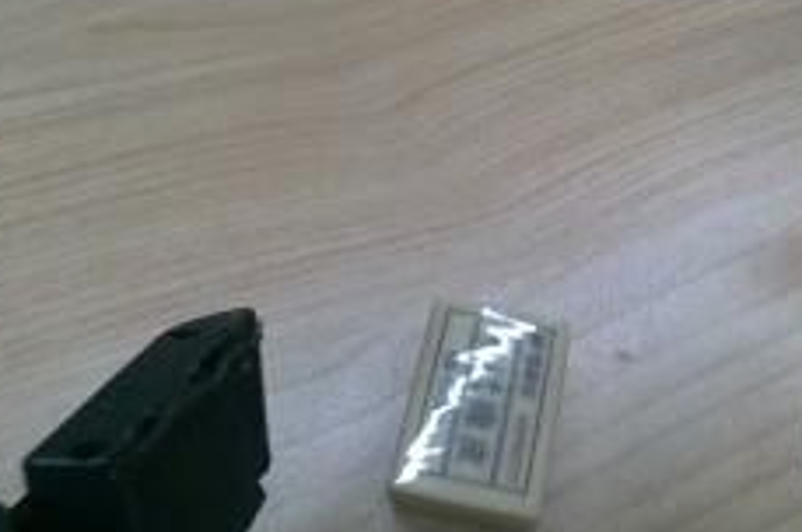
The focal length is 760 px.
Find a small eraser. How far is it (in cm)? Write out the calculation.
Position in the image: (495, 355)
Edge pixels: (462, 515), (498, 308)
Size in the image = sqrt((498 - 462)**2 + (515 - 308)**2) = 210 px
Actual size ~ 3.3 cm
Depth = focal length * actual size / size in the image = 760 * 3.3 / 210 = 11.9 cm
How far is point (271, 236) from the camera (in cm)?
14.1
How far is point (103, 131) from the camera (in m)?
0.152
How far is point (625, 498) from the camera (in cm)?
12.0
